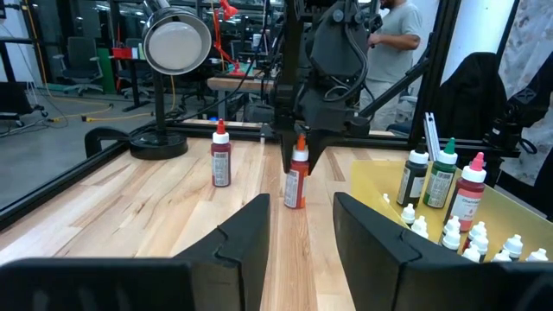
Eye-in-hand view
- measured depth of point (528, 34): 2.36 metres
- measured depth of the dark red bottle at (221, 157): 0.49 metres
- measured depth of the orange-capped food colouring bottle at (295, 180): 0.43 metres
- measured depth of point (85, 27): 3.63 metres
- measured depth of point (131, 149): 0.61 metres
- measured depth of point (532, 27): 2.30 metres
